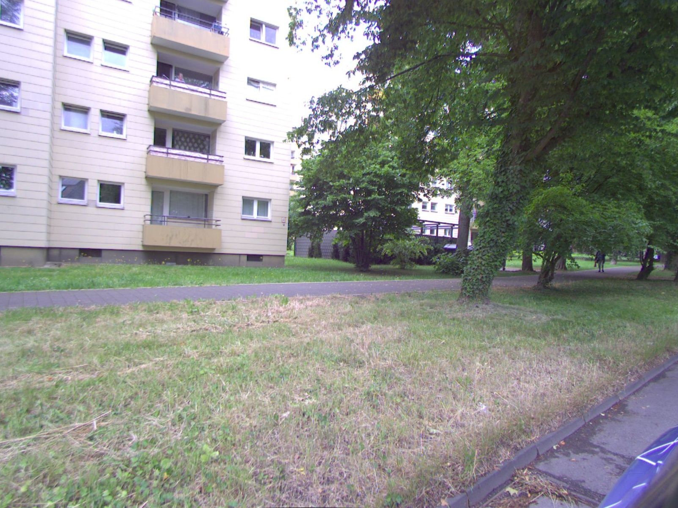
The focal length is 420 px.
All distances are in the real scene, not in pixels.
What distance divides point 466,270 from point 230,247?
1217 centimetres

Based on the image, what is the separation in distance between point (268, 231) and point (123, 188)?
6.38 meters

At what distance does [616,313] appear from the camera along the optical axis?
863 centimetres

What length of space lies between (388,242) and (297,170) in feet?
21.6

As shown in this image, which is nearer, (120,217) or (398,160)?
(398,160)

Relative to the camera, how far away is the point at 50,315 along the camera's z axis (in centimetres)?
560

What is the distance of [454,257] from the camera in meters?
20.0

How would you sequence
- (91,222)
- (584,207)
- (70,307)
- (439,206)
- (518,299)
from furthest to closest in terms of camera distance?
(439,206)
(91,222)
(584,207)
(518,299)
(70,307)

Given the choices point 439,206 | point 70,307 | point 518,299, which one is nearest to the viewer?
point 70,307

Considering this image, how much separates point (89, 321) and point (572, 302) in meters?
9.87

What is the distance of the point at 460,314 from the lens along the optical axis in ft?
25.3

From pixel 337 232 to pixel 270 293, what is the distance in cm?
1336

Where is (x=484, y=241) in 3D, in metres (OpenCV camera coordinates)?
(2.87, -0.25, 8.55)

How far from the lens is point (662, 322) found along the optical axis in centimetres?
805

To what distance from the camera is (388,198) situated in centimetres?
1673

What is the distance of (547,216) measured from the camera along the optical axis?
37.0 ft

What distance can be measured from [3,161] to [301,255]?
58.1 ft

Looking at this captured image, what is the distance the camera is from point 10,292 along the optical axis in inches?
315

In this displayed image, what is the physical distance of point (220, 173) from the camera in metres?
17.4

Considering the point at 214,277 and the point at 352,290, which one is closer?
the point at 352,290

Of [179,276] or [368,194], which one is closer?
[179,276]

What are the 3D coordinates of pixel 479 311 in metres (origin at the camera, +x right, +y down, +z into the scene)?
(2.64, 1.05, 8.13)

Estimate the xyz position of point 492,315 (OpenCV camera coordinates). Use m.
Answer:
(2.72, 1.06, 7.69)
